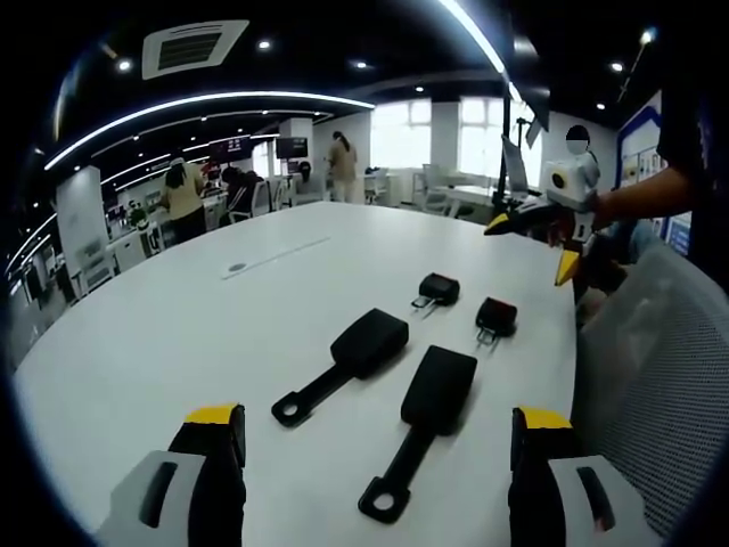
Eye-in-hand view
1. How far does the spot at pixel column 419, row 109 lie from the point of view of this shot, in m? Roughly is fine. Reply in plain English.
Its depth is about 3.56 meters.
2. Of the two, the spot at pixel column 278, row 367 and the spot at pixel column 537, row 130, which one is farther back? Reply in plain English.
the spot at pixel column 537, row 130
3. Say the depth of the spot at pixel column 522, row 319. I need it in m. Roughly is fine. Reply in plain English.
Its depth is about 0.30 meters.
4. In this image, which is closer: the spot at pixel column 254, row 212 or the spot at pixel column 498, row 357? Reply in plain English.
The spot at pixel column 498, row 357 is closest.
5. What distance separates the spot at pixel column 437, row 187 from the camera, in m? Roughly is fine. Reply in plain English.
Maybe 2.10 meters.
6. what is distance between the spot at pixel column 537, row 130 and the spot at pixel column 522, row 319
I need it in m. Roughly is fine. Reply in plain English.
It comes to 1.60 meters.
